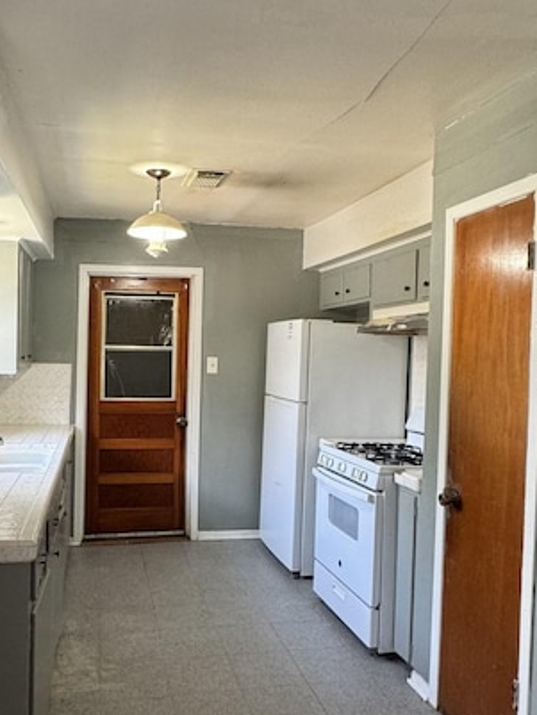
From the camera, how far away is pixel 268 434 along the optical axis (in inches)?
190

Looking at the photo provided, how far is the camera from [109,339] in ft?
16.1

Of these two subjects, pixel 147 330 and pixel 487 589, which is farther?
pixel 147 330

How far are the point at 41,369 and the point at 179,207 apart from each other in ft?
5.16

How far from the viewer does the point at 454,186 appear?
2.82 m

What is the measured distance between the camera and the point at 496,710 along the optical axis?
246cm

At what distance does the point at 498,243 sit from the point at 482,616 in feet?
4.56

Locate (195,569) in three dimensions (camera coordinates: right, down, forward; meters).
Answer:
(-0.51, 1.42, 4.31)

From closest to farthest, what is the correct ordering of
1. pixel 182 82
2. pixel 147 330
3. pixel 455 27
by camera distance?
pixel 455 27 → pixel 182 82 → pixel 147 330

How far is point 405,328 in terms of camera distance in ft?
13.3

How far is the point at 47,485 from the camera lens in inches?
101

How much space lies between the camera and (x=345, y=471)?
3.66 m

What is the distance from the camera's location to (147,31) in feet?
6.32

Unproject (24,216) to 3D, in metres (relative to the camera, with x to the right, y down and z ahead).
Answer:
(-1.24, -0.71, 3.14)

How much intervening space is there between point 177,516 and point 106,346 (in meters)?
1.44

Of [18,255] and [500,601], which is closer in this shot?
[500,601]

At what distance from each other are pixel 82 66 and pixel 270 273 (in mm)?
3053

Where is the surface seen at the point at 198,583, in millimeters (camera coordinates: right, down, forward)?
(-457, 1421, 4056)

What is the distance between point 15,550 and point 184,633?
1.75 metres

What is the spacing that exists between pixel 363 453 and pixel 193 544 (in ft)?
5.92

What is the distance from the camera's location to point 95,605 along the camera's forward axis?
11.8 feet

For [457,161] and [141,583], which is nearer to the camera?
[457,161]

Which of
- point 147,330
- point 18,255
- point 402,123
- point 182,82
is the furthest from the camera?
point 147,330
